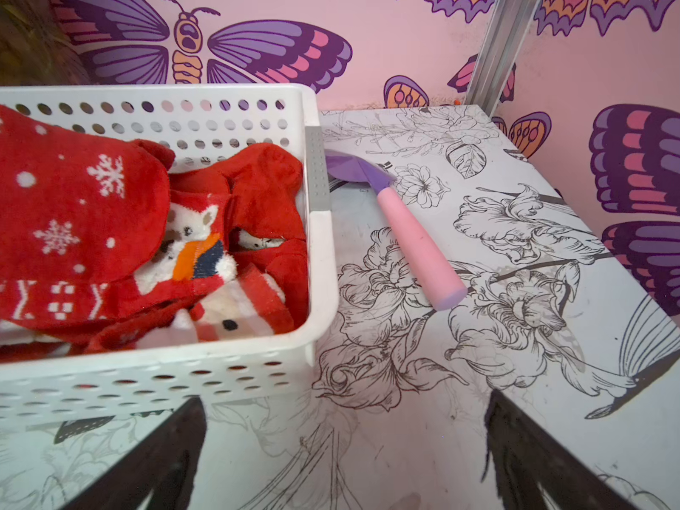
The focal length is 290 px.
You point straight at the red socks at (45, 211) after moving fifteen centimetres to the left and four centimetres up.
The gripper's remaining advance to be level with the red socks at (45, 211) is seven centimetres.
